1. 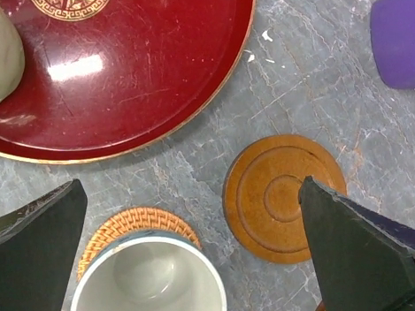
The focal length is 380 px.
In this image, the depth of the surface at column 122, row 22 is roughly 0.311m.
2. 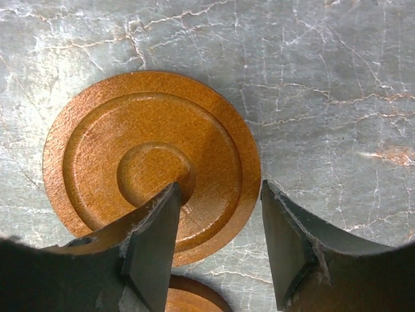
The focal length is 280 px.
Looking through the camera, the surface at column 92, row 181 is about 0.150m away.
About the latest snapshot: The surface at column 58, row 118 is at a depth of 0.141m.
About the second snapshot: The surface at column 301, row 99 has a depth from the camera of 0.144m.
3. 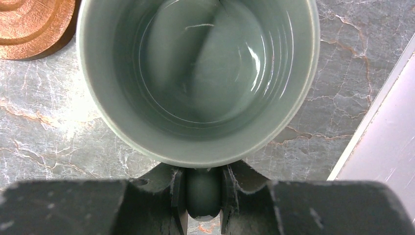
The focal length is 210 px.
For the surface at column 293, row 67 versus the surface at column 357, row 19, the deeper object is the surface at column 357, row 19.
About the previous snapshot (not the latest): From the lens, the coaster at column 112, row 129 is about 0.142m away.
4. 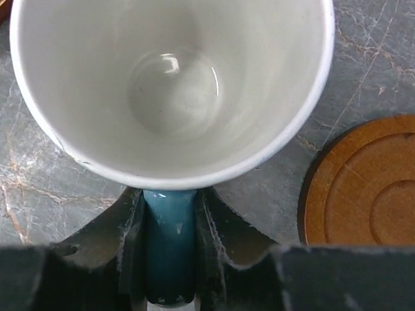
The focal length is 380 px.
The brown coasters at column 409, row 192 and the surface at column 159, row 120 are 0.135m apart.
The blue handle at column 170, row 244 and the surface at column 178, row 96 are 0.089m apart.
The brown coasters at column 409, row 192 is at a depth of 0.205m.
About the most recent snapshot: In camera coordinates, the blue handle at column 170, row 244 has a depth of 0.112m.
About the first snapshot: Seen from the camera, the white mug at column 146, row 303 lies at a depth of 0.299m.
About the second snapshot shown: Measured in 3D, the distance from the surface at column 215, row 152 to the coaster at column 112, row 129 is 0.053m.
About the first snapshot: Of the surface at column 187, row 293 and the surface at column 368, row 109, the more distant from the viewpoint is the surface at column 368, row 109.
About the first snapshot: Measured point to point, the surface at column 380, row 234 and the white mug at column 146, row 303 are 0.246m apart.
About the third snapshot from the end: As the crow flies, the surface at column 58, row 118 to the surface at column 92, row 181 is 0.035m.
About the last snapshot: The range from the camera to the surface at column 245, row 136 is 0.118m.
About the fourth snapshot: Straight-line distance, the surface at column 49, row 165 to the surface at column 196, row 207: 0.125m.
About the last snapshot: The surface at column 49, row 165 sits 0.200m from the camera.
